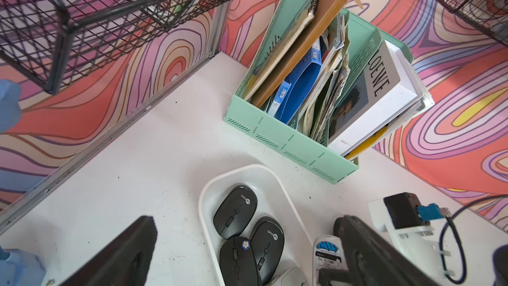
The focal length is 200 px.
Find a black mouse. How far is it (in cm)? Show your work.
Position in the image: (235, 212)
Endpoints: (222, 202), (249, 221)
Apparent span = √((249 − 222)² + (221 − 202)²) = 33 px
Actual span ≈ 5.7 cm
Distance from the camera = focal length × actual span ÷ apparent span = 200 × 5.7 ÷ 33 = 34.5 cm
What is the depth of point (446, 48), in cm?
48.0
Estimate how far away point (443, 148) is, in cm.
60.3
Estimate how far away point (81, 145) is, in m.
0.389
